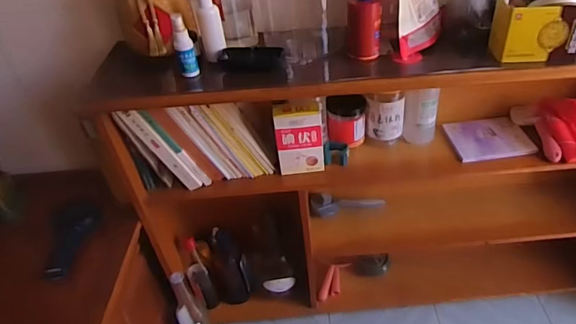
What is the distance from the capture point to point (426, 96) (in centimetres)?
88.7

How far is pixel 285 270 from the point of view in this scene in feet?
3.78

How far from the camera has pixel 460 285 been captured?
1183mm

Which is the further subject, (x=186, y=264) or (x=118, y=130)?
(x=186, y=264)

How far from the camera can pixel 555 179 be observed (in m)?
1.04

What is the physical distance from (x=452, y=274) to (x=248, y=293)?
584mm

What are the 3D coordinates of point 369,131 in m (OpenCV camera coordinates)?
(0.184, -0.066, 0.950)

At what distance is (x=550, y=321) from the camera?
3.592 feet

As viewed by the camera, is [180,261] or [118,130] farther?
[180,261]

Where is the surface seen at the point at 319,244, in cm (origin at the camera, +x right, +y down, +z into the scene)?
(8.8, 22.8, 117.3)

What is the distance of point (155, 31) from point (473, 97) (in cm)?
71.0

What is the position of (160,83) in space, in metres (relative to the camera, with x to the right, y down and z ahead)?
(-0.239, -0.147, 0.851)

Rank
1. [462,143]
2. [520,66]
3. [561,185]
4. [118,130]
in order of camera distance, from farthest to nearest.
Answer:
[561,185]
[462,143]
[118,130]
[520,66]

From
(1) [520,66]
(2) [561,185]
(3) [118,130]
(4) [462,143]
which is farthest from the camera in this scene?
(2) [561,185]

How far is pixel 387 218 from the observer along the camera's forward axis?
45.37 inches

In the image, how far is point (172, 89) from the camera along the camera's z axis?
85.6 centimetres

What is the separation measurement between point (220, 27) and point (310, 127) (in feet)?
0.80

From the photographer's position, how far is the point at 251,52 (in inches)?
31.23

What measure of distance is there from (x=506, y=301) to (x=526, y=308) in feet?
0.18

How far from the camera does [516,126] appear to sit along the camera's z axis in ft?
3.12

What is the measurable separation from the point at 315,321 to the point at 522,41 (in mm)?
893

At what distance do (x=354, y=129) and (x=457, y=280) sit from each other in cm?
59.0

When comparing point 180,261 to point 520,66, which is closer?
point 520,66
